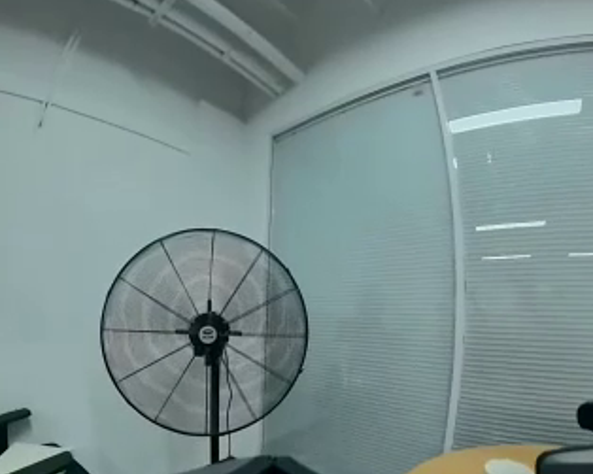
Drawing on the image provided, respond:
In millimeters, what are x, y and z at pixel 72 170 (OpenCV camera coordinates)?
(-1034, -374, 1161)

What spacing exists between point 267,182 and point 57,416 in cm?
173.8

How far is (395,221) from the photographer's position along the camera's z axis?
1316mm

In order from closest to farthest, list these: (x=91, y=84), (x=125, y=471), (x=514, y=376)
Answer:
(x=514, y=376) < (x=125, y=471) < (x=91, y=84)

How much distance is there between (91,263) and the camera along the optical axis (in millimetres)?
1141

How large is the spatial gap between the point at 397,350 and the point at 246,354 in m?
0.659

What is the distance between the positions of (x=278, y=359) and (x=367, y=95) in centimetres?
142.2

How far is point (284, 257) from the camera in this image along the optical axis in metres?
1.668

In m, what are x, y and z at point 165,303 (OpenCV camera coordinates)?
(-0.459, 0.216, 0.914)

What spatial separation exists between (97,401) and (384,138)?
189.5 centimetres

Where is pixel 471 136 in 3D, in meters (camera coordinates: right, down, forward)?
(0.753, -0.467, 1.191)

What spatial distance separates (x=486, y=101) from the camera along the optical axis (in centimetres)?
118.1

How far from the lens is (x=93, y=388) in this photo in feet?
3.255

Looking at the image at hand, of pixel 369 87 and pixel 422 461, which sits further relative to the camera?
pixel 369 87

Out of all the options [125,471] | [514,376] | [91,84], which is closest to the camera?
[514,376]

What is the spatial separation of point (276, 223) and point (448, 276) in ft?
3.328

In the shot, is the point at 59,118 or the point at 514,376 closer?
the point at 514,376

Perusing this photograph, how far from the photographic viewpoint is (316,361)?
136.8 centimetres

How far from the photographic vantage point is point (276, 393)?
910 millimetres

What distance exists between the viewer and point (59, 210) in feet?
3.537

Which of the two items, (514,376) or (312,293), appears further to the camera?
(312,293)

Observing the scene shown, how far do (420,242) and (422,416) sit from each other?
2.447ft

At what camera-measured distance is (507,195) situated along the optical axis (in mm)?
1051
